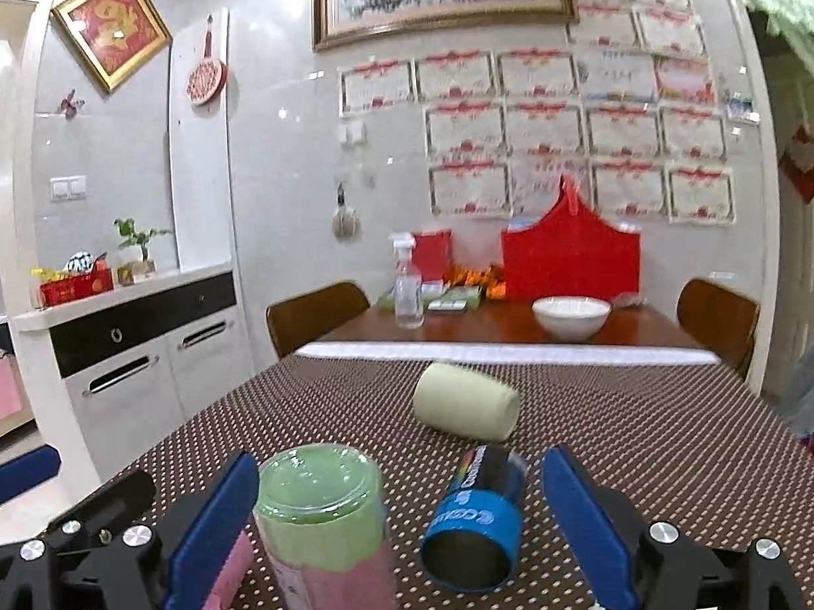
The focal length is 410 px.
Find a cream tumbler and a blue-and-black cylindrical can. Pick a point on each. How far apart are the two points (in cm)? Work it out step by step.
Cream tumbler: at (464, 403), depth ≈ 44.1 cm
Blue-and-black cylindrical can: at (474, 529), depth ≈ 23.9 cm
Offset in the image plane ≈ 5.7 cm
Depth offset = 44.1 − 23.9 = 20.2 cm
Total distance = √(offset in the image plane² + depth offset²) = √(5.7² + 20.2²) = 21.0 cm
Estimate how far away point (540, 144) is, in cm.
118.9
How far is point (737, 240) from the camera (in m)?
1.058
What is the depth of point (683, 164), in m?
1.052
